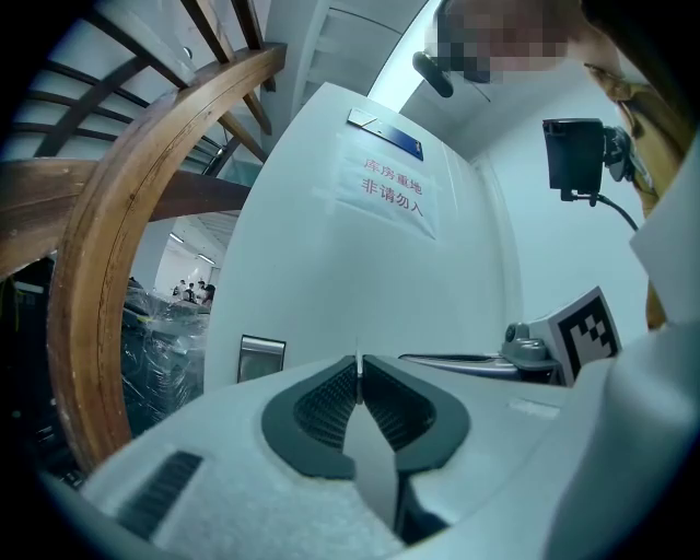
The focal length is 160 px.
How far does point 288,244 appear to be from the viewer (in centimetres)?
27.9

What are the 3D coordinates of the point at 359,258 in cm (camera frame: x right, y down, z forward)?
(1.4, -3.9, 32.4)

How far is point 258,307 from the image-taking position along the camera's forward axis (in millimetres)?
242

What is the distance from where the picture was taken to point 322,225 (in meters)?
0.308

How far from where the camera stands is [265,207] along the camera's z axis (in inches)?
10.79

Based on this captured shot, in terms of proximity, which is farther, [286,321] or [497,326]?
[497,326]

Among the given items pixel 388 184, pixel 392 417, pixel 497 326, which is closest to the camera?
pixel 392 417

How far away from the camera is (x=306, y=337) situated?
0.857 feet

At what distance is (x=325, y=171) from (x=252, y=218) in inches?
7.63

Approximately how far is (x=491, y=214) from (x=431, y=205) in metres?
0.472

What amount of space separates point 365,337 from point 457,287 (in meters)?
0.310

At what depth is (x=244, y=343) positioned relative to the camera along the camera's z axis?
8.63 inches

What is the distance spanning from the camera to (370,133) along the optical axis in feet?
1.356

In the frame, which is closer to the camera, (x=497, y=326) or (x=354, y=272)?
(x=354, y=272)

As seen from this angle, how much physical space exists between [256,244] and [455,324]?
49.6 cm

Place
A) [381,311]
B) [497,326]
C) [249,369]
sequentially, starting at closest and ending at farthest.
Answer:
[249,369], [381,311], [497,326]

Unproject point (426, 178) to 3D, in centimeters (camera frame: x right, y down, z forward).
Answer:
(23.9, -32.4, 46.3)

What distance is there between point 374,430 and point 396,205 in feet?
1.688

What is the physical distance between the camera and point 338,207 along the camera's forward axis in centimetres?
32.8

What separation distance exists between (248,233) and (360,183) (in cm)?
27.0

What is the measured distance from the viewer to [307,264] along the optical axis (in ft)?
0.938

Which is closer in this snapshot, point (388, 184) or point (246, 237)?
point (246, 237)

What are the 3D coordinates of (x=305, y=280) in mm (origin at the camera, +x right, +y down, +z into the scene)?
(-81, 4, 279)
